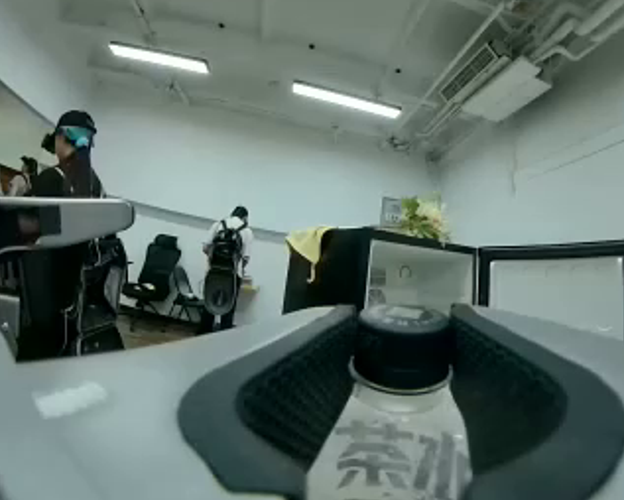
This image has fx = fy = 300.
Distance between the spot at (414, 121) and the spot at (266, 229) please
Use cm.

~253.0 centimeters

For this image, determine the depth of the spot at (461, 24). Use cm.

~196.1 centimeters

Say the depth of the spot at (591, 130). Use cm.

~159.8 centimeters

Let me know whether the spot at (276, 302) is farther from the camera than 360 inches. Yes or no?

no

